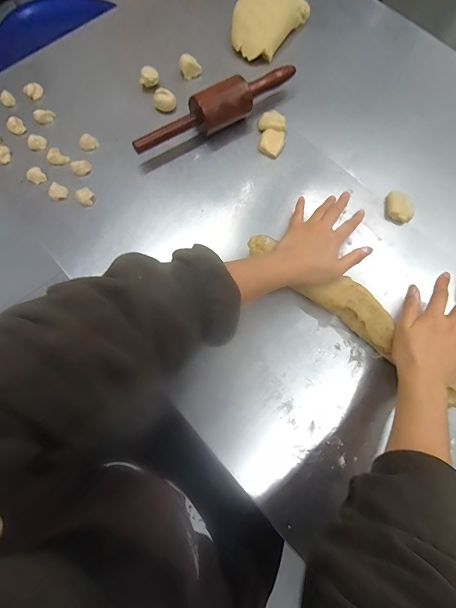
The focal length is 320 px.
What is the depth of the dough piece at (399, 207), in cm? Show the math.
Edges: (399, 191), (399, 224)
Actual size ≈ 5.2 cm
Apparent size = 224 - 191 = 33 px
Depth = focal length × actual size / apparent size = 320 × 5.2 / 33 = 50.4 cm
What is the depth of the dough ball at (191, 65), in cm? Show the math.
Edges: (187, 53), (187, 80)
Actual size ≈ 4.9 cm
Apparent size = 80 - 53 = 27 px
Depth = focal length × actual size / apparent size = 320 × 4.9 / 27 = 58.1 cm
